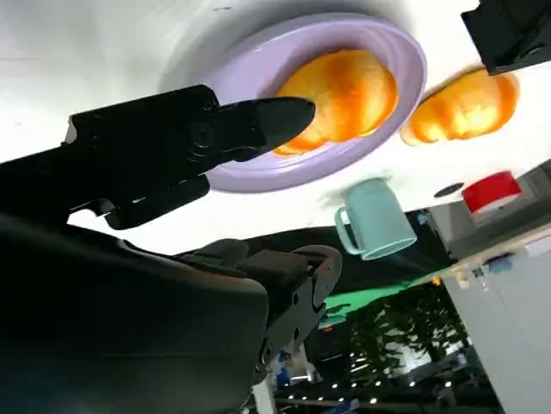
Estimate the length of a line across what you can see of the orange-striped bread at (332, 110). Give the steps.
True size: about 5.8 cm
Opposite edges: (317, 58), (341, 142)
Size in pixels = sqrt((341 - 317)^2 + (142 - 58)^2) = 87 px
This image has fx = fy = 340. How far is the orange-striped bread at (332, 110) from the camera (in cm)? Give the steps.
Distance from the camera = focal length * true size / size in pixels = 340 * 5.8 / 87 = 22.7 cm
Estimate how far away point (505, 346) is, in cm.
216.7
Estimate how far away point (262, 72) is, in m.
0.219
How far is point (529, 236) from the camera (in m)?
1.588
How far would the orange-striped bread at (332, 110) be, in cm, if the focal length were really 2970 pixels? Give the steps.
Distance from the camera = focal length * true size / size in pixels = 2970 * 5.8 / 87 = 198.0 cm
